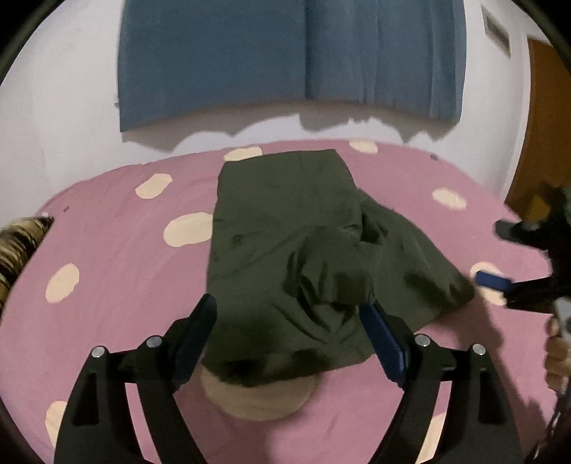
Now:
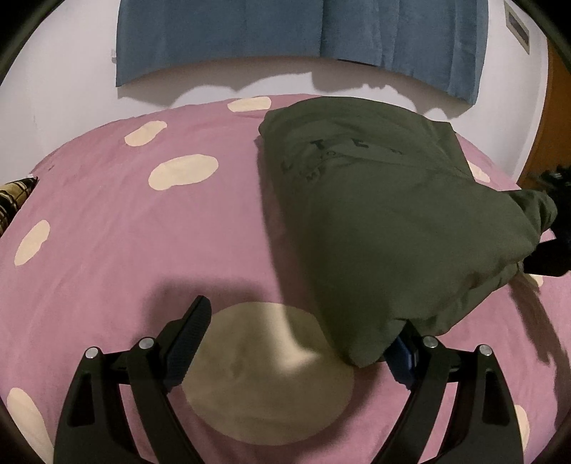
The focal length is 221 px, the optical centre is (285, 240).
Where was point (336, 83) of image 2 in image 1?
[323, 122]
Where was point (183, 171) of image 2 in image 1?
[192, 229]
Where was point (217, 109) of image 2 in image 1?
[215, 161]
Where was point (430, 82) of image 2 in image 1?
[412, 110]
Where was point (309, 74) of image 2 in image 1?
[297, 115]
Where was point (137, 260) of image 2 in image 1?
[165, 304]
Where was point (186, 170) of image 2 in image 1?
[193, 228]
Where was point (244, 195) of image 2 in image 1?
hidden
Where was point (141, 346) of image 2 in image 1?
on the gripper
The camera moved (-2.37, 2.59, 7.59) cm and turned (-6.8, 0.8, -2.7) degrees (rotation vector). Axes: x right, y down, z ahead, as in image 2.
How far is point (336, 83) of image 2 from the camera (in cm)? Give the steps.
In image 1: (323, 122)
Lens distortion: too large to triangulate
Depth ≈ 65.6 cm
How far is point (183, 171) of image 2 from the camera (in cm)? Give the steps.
In image 1: (192, 229)
Lens distortion: too large to triangulate
Depth ≈ 26.3 cm
